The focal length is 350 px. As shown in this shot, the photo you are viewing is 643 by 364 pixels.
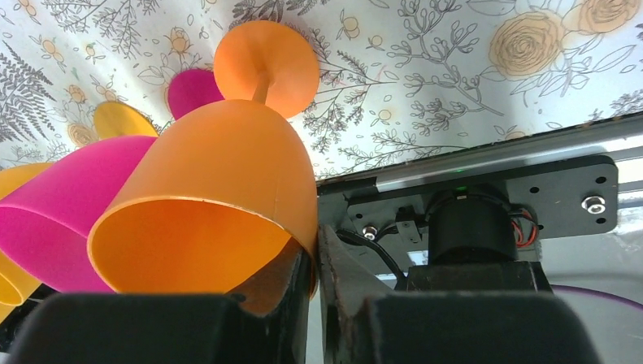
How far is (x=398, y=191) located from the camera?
0.994ft

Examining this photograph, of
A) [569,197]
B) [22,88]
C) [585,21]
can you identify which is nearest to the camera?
[585,21]

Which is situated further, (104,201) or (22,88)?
(22,88)

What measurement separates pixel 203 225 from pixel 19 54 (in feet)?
0.98

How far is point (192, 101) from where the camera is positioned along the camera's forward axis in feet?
0.98

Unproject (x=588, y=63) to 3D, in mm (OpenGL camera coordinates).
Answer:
(160, 71, -212)

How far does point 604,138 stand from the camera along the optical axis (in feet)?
0.77

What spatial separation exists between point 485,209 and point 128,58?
310 millimetres

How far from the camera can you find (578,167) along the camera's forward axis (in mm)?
245

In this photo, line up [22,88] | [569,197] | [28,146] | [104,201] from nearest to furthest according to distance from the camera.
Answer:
[104,201]
[569,197]
[22,88]
[28,146]

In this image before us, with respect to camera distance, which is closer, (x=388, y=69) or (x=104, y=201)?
(x=104, y=201)

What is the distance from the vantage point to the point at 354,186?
31.6 cm

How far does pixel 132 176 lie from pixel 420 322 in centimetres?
11.5

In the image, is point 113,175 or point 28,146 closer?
point 113,175

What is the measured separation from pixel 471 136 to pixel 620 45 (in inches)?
3.75

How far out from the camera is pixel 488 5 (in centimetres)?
20.6

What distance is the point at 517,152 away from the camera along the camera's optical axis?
0.26m

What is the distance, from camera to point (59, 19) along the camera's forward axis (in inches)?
11.13

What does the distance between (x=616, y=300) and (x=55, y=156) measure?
1.958ft

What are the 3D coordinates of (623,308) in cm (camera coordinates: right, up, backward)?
(27.6, -11.6, -32.1)

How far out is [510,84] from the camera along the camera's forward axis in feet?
0.76

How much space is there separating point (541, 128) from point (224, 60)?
223mm

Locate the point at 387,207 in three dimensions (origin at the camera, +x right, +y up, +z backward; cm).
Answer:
(5.8, -2.3, -31.3)
